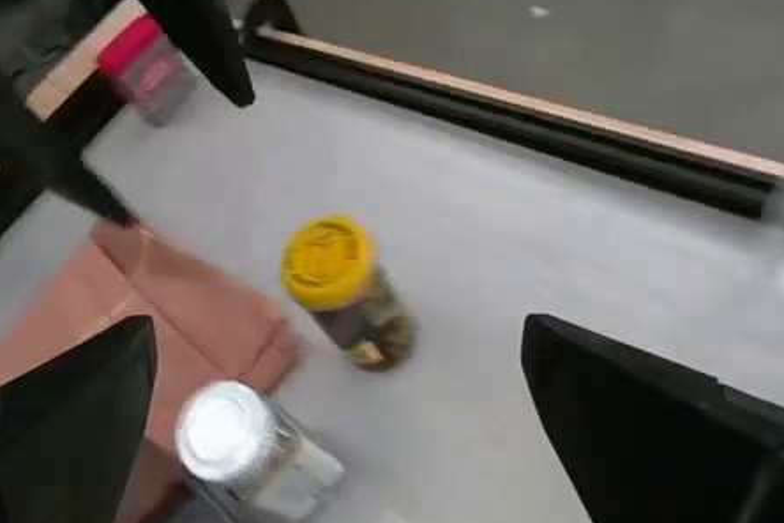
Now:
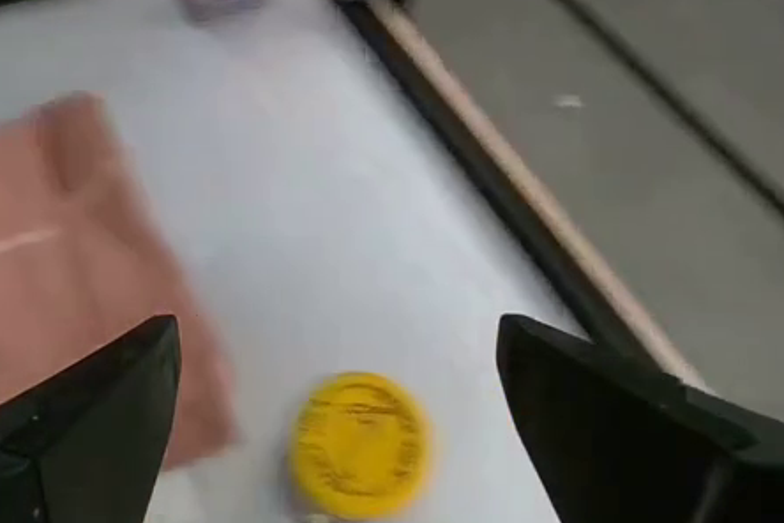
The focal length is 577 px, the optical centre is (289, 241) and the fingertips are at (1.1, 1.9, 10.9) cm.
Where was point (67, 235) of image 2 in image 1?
[141, 293]
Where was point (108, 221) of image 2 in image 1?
[163, 272]
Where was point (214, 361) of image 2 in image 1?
[269, 309]
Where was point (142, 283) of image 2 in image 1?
[201, 295]
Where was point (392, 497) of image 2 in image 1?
[351, 272]
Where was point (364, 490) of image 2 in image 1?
[334, 278]
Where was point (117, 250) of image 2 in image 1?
[176, 284]
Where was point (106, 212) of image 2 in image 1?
[159, 268]
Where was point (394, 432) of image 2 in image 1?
[340, 239]
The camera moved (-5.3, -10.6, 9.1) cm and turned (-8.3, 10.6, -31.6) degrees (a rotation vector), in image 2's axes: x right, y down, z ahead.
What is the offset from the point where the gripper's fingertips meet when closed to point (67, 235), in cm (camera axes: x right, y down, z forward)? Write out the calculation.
In image 1: (141, 293)
Lens distortion: small
Corrected for the turn = (141, 293) rotated by (8.3, -10.6, 31.6) degrees = (41, 92)
Parallax in y = 92 − 235 = -143 px
Pixels from centre = 92 − 241 = -149 px
Depth = (focal length × move down − pixels from centre × move ahead) / parallax = (577 × (-10.6) − (-149) × 9.1) / (-143) = (-6116.2 − (-1355.9)) / (-143) = -4760.3 / (-143) = 33.3 cm
Right of the camera = (x − centre x) × depth / focal length = (67 − 289) × 33.3 / 577 = -12.8 cm
Down from the camera = (y − centre y) × depth / focal length = (235 − 241) × 33.3 / 577 = -0.3 cm
Offset = (right, down, depth) − fingertips = (-12.8, -0.3, 33.3) − (1.1, 1.9, 10.9) = (-13.9, -2.2, 22.4) cm
Would closing now pinch that exact spot? no
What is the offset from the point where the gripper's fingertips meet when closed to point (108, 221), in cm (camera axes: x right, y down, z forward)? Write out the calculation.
In image 1: (163, 272)
Lens distortion: small
Corrected for the turn = (163, 272) rotated by (8.3, -10.6, 31.6) degrees = (74, 85)
Parallax in y = 85 − 221 = -136 px
Pixels from centre = 85 − 241 = -156 px
Depth = (focal length × move down − pixels from centre × move ahead) / parallax = (577 × (-10.6) − (-156) × 9.1) / (-136) = (-6116.2 − (-1419.6)) / (-136) = -4696.6 / (-136) = 34.5 cm
Right of the camera = (x − centre x) × depth / focal length = (108 − 289) × 34.5 / 577 = -10.8 cm
Down from the camera = (y − centre y) × depth / focal length = (221 − 241) × 34.5 / 577 = -1.2 cm
Offset = (right, down, depth) − fingertips = (-10.8, -1.2, 34.5) − (1.1, 1.9, 10.9) = (-11.9, -3.1, 23.6) cm
Would closing now pinch that exact spot? no
